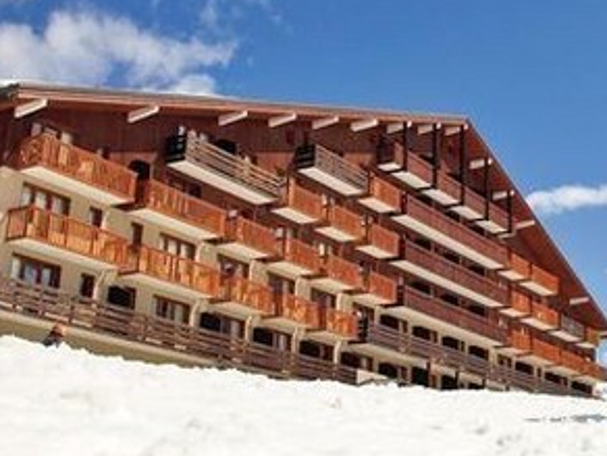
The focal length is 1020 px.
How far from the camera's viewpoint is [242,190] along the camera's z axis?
31590 mm

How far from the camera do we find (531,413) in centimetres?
939

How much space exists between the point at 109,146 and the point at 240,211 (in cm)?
534

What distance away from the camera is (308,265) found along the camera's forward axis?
1326 inches

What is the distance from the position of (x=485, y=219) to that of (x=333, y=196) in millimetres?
10520

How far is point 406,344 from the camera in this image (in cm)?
3770

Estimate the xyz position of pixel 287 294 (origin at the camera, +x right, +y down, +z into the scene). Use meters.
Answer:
(-0.47, 2.13, 32.93)

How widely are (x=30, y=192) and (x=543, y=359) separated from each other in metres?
29.3

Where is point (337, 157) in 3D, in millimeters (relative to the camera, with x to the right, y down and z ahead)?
(1201, -2447, 35323)

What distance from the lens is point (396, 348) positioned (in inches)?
1467

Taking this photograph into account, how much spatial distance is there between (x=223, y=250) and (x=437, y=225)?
11.9 m

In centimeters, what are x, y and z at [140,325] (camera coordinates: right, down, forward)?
(-424, 257, 2756)

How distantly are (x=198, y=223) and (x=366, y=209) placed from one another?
9.91 meters

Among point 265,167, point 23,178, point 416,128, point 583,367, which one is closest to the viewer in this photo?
point 23,178

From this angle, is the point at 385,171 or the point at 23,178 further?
the point at 385,171

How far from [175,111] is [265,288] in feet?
19.8

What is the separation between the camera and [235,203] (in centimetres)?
3239

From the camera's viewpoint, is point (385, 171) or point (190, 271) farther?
point (385, 171)

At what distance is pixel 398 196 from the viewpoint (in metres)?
38.1

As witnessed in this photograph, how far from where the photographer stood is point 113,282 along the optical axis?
93.7ft

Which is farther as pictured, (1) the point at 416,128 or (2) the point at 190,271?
(1) the point at 416,128

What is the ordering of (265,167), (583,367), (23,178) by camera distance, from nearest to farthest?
(23,178), (265,167), (583,367)

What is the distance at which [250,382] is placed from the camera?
9.80m
